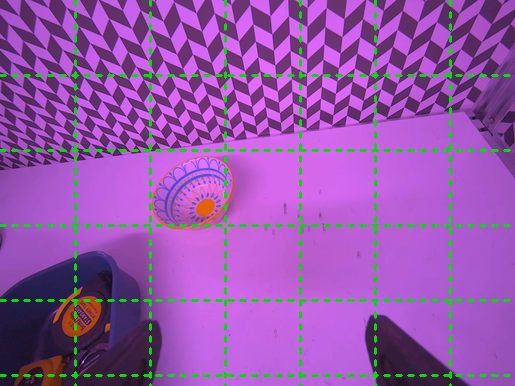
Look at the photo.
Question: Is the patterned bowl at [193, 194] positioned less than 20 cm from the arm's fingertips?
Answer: no

